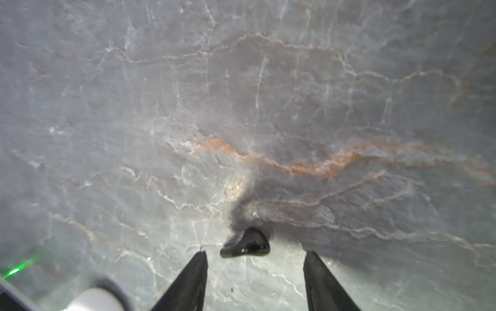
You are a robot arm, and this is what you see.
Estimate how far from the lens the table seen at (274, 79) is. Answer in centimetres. 8.9
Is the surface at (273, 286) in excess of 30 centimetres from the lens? no
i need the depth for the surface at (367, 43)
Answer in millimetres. 75
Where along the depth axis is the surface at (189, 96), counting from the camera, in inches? 4.1
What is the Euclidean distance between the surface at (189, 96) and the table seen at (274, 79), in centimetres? 4.8
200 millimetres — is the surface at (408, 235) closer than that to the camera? yes
